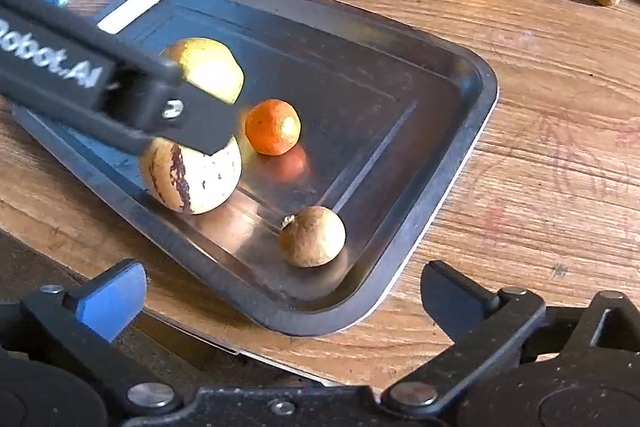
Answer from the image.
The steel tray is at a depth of 21.9 centimeters.
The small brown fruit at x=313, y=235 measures 2.9 centimeters across.
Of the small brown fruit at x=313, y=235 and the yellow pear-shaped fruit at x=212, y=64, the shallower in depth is the small brown fruit.
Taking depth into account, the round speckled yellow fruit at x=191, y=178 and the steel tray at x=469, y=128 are 14.1 centimeters apart.
